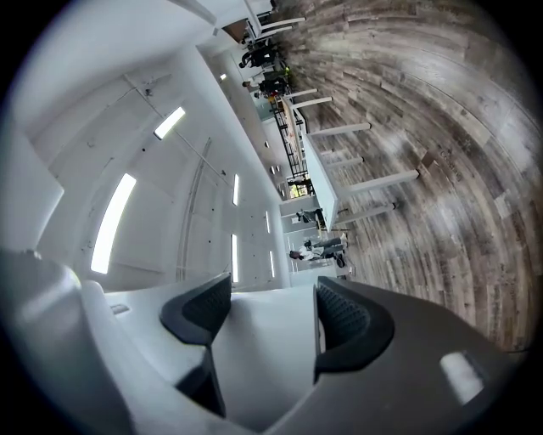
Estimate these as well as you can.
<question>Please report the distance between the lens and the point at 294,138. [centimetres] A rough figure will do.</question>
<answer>202</answer>
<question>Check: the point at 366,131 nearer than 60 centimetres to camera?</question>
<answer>No.</answer>
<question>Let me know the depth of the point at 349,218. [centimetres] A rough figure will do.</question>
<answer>102</answer>
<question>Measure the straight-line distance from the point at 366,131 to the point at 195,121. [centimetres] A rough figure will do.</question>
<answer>426</answer>
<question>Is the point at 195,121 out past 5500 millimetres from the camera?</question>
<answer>No.</answer>
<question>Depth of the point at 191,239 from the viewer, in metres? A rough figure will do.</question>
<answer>2.48</answer>
